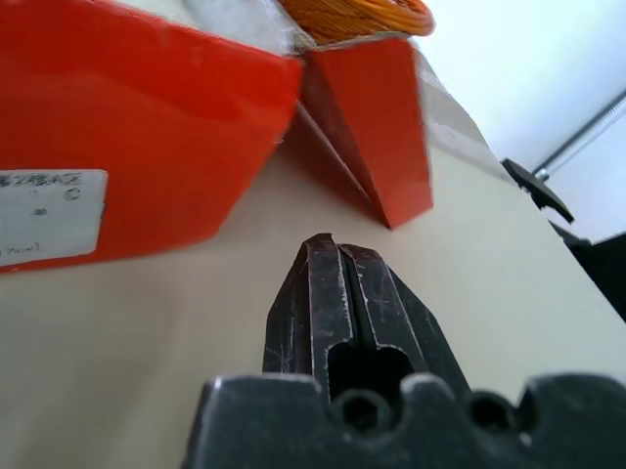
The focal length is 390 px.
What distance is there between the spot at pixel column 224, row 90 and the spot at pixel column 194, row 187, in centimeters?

3.7 centimetres

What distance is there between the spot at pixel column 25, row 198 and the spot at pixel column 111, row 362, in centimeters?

4.8 centimetres

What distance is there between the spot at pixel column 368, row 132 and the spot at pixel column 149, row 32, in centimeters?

10.9 centimetres

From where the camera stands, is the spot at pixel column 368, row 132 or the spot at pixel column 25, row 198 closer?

The spot at pixel column 25, row 198

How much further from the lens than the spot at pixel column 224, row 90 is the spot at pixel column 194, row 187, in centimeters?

2.6 centimetres

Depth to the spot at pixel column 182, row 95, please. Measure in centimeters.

9.1 centimetres

